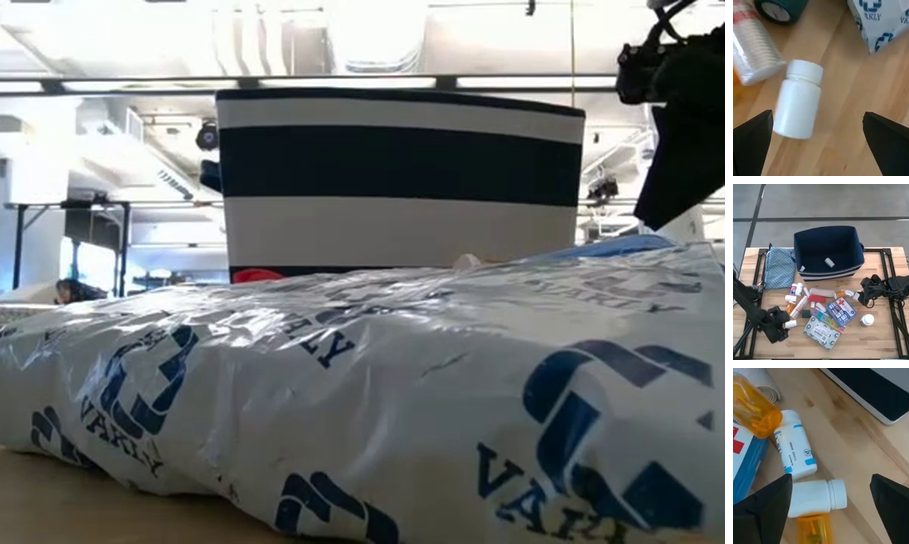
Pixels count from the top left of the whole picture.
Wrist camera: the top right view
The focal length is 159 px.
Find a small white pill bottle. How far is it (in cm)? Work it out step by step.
Pixel: (798, 105)
Opposite edges: (790, 137), (807, 61)
Size in the image = sqrt((807 - 790)**2 + (137 - 61)**2) = 78 px
Physical size ~ 7.2 cm
Depth = focal length * physical size / size in the image = 159 * 7.2 / 78 = 14.7 cm
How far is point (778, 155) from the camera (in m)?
0.176
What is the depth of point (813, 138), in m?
0.181
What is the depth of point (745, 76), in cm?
13.7
